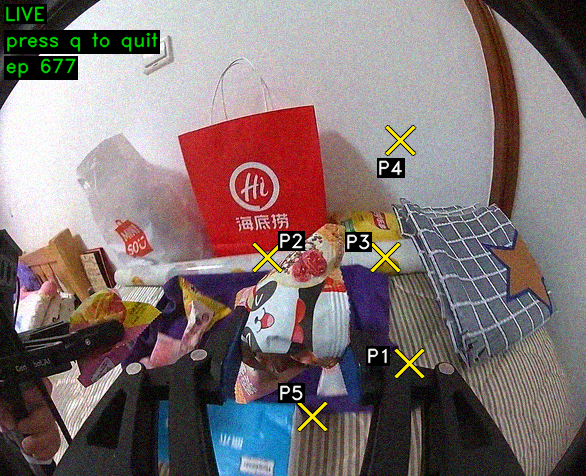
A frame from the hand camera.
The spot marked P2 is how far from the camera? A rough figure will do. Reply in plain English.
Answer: The distance between the lens and the spot marked P2 is 37 centimeters.
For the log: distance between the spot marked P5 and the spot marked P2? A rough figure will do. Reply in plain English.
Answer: As the crow flies, the spot marked P5 to the spot marked P2 is 25 centimeters.
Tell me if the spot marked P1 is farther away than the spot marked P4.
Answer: No.
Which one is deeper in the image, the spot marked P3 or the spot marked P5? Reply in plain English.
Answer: Between the spot marked P3 and the spot marked P5, the one that lies farther from the camera is the spot marked P3.
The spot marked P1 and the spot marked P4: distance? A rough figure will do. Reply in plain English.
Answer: A straight line from the spot marked P1 to the spot marked P4 would be 41 centimeters long.
